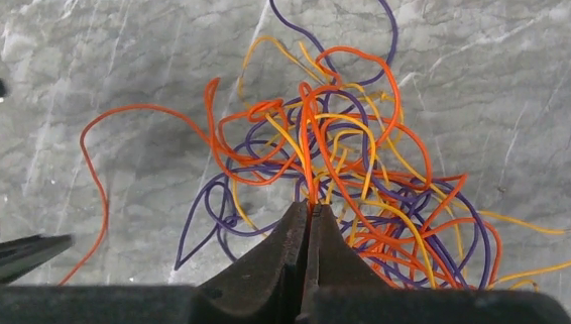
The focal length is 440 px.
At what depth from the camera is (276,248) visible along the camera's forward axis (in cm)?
10.0

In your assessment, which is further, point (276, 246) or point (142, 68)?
point (142, 68)

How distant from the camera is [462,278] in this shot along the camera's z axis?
21.6 cm

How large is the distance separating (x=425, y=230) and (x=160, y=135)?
0.15 m

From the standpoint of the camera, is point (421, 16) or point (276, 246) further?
point (421, 16)

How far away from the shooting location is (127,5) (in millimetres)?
250

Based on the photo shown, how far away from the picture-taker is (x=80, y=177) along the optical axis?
0.892ft

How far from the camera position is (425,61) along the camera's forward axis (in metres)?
0.21

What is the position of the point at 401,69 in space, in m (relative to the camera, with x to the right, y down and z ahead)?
(0.058, -0.047, 0.214)

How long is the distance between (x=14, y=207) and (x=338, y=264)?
26.6 centimetres

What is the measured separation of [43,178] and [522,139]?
0.27 metres

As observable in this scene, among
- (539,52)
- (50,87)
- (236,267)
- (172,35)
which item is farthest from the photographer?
(50,87)

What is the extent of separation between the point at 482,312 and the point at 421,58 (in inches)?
7.80

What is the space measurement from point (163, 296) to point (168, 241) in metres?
0.24

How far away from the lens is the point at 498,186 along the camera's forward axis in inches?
8.18

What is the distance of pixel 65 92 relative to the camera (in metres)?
0.27

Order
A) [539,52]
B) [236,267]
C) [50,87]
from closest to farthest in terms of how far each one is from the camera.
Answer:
1. [236,267]
2. [539,52]
3. [50,87]

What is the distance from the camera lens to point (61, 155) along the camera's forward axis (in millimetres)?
274

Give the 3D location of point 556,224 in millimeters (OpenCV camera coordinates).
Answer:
(133, 31, 202)

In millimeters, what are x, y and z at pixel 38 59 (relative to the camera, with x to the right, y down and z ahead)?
(-144, -61, 270)

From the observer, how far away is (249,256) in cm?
9.7

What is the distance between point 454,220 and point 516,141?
0.05m
